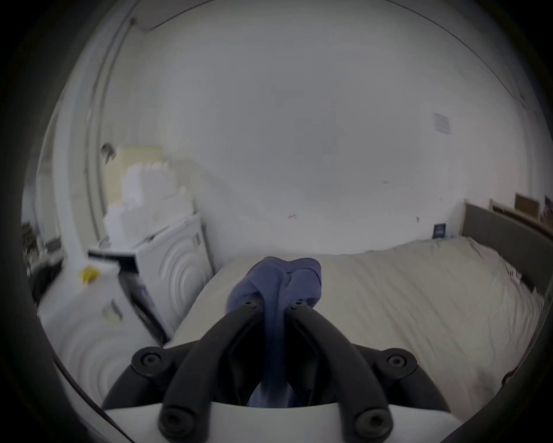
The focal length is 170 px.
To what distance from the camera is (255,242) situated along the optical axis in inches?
44.86

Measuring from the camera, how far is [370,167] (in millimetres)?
935

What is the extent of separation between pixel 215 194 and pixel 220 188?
0.054 meters

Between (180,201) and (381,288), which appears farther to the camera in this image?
(180,201)

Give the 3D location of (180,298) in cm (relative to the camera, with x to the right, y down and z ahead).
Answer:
(-49.8, 39.9, 70.8)

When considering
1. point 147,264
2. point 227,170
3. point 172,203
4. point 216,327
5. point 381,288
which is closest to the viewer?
point 216,327

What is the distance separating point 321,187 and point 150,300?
3.597ft

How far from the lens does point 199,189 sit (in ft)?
3.531

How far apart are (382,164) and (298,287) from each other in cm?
114.6

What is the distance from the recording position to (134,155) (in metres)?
0.654

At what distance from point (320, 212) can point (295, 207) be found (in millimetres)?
166

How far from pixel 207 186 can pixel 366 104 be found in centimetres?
123.2

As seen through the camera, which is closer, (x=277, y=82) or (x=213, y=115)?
(x=277, y=82)

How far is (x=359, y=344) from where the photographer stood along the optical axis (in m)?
0.415

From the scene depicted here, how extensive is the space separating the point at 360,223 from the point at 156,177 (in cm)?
125.5

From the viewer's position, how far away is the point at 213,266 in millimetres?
1228

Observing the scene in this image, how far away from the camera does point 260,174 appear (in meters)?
1.022

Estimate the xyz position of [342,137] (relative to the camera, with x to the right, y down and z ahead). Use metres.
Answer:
(0.413, -0.531, 0.909)

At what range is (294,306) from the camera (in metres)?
0.085

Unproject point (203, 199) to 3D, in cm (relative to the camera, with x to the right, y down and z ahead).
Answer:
(-51.5, -15.5, 109.2)

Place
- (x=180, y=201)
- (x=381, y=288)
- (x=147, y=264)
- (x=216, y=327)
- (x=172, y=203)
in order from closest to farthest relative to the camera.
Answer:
1. (x=216, y=327)
2. (x=147, y=264)
3. (x=381, y=288)
4. (x=172, y=203)
5. (x=180, y=201)

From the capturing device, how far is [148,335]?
440mm

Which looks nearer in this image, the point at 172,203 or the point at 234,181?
the point at 172,203
